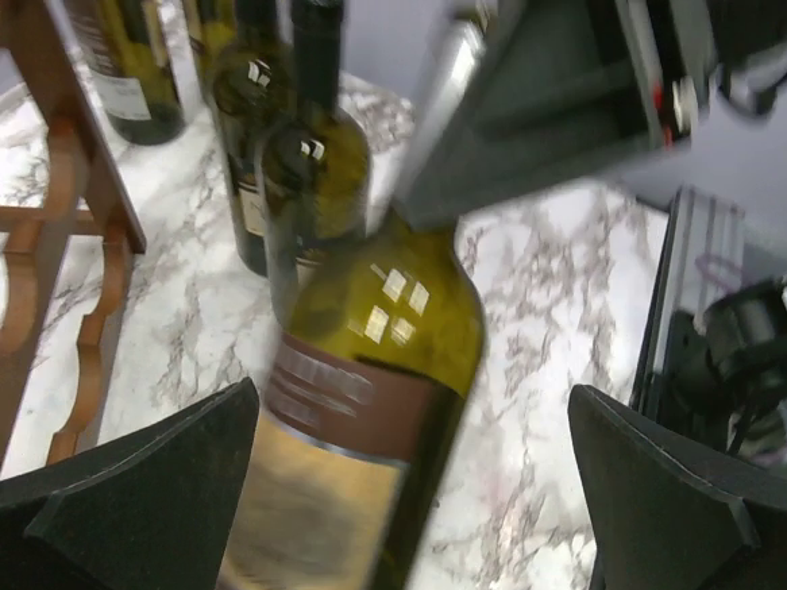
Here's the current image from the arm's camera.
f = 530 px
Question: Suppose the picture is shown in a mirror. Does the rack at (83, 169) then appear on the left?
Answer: no

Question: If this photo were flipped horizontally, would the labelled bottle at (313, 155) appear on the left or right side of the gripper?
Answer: right

